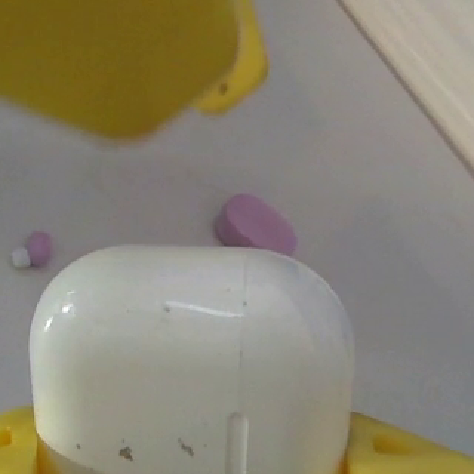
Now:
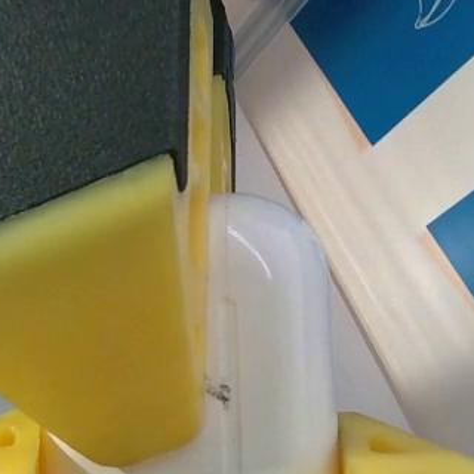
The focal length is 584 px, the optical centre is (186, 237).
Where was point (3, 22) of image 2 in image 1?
out of view
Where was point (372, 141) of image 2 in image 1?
out of view
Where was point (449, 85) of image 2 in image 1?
out of view
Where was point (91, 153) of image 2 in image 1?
out of view
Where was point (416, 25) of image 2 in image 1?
out of view
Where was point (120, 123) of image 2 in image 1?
out of view
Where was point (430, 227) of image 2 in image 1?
out of view
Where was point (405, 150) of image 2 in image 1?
out of view
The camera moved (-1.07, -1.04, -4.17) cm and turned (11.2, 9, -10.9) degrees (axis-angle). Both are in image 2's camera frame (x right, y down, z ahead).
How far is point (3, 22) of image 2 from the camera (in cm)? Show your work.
Match in image 1: out of view, so can't triangulate
Depth ≈ 6.5 cm
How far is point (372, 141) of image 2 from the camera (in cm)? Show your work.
Match in image 1: out of view, so can't triangulate
Depth ≈ 72.3 cm
